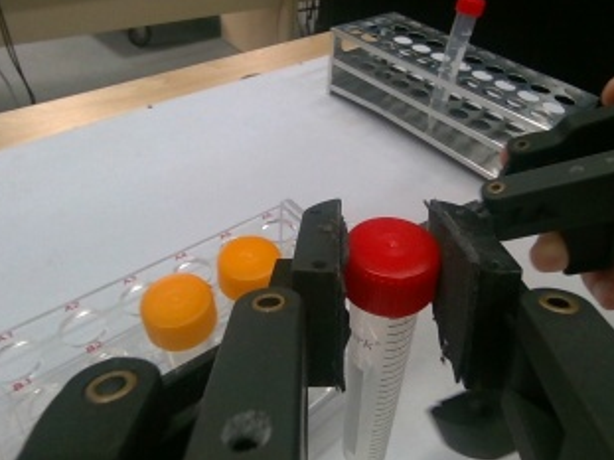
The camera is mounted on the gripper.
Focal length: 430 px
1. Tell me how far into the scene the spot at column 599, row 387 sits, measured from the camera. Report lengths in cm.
5 centimetres
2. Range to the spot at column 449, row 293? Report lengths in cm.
9 centimetres
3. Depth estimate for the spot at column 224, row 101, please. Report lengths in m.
0.46 metres
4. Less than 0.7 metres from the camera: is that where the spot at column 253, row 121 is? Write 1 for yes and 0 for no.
1
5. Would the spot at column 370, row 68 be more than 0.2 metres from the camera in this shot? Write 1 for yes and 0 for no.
1
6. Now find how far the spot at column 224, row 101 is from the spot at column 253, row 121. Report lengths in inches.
2 inches
